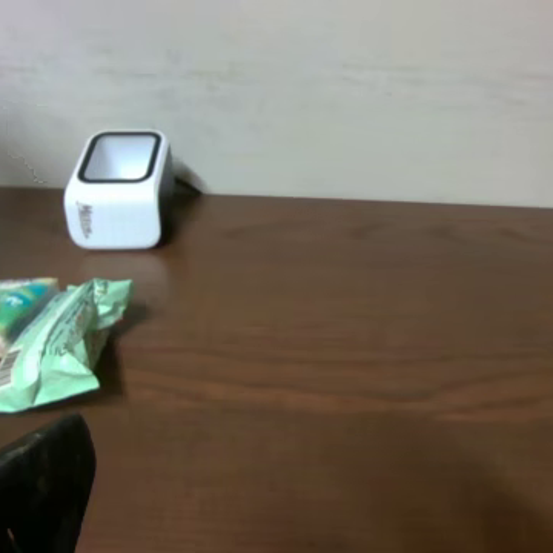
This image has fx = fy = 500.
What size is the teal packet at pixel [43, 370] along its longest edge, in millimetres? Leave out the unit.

105

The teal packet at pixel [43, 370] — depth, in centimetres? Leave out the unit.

29.8

